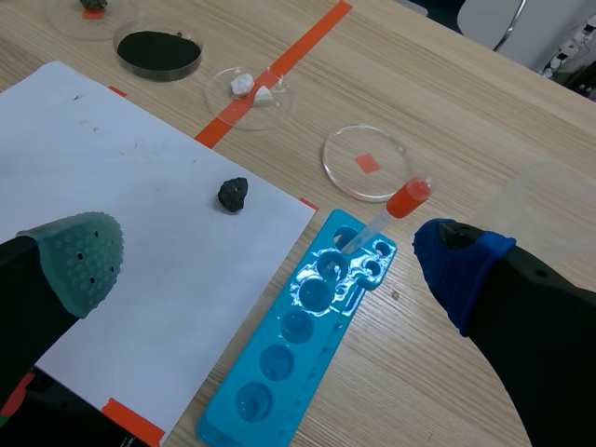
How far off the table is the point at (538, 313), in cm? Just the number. 22.1
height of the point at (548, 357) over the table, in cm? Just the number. 21.9
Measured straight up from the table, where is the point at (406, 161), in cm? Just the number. 0.0
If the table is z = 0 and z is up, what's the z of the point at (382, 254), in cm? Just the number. 2.2
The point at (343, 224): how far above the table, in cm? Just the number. 2.1
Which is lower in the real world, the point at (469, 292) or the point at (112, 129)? point at (112, 129)
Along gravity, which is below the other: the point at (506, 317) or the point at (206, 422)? point at (206, 422)
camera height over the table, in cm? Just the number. 28.3
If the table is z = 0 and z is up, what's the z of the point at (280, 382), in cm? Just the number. 1.9
